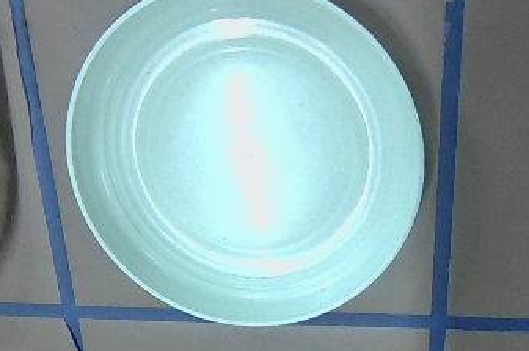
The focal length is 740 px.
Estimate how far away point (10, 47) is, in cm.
41.1
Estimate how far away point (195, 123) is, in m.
0.410
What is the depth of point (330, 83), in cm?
39.2
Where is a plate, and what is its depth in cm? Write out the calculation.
Position in the image: (247, 140)
Edges: (68, 150), (423, 150)
Size in the image = 423 - 68 = 355 px
True size ≈ 19.5 cm
Depth = focal length * true size / size in the image = 740 * 19.5 / 355 = 40.6 cm
